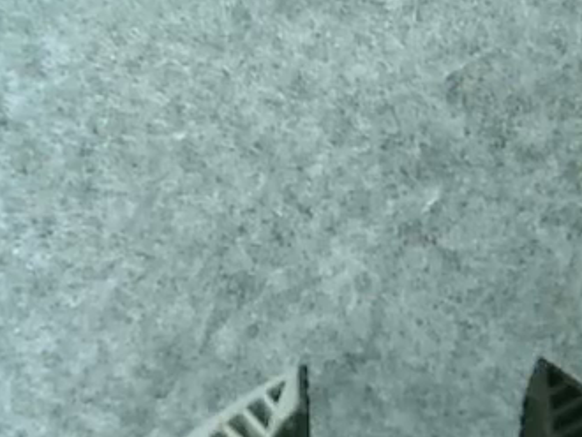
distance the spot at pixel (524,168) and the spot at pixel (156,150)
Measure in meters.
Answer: about 0.071 metres
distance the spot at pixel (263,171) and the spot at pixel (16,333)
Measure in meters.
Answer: about 0.051 metres
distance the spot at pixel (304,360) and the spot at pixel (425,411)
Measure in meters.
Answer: about 0.025 metres
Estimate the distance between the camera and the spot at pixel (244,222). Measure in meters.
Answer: about 0.148 metres
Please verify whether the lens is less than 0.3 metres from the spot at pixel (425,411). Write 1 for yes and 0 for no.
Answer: 1
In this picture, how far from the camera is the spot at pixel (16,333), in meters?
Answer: about 0.141 metres
